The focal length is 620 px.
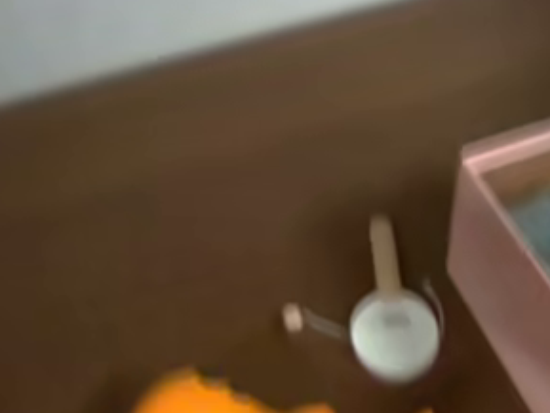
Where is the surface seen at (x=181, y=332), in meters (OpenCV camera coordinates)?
(-0.059, 0.080, 0.394)

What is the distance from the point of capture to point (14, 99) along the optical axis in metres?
0.588

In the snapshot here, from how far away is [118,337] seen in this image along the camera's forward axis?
0.399 metres

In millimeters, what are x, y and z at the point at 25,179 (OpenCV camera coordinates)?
(-210, -22, 524)

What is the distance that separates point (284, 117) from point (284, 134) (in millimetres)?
22

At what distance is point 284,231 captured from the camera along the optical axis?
1.431 ft

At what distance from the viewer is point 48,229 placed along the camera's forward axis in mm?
478

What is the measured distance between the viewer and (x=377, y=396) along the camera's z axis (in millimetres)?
342

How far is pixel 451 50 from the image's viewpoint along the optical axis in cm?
54.8

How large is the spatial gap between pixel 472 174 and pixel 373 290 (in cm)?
11.3

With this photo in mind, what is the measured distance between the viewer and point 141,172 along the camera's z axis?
505 millimetres

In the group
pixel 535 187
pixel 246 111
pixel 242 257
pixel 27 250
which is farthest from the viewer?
pixel 246 111

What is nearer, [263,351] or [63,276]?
[263,351]

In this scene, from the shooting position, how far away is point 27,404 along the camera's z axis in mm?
377

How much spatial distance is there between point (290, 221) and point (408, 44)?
22.8 cm

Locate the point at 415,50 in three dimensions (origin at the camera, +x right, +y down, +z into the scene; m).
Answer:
(0.126, -0.139, 0.555)

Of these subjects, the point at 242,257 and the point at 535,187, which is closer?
the point at 535,187

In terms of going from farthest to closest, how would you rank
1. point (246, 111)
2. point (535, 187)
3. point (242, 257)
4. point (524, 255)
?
1. point (246, 111)
2. point (242, 257)
3. point (535, 187)
4. point (524, 255)

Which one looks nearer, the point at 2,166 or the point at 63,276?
the point at 63,276

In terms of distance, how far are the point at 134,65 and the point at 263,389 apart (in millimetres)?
357

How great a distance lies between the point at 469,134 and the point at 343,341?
20.1 cm

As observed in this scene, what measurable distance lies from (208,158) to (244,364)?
0.626 ft

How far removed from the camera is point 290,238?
1.414ft
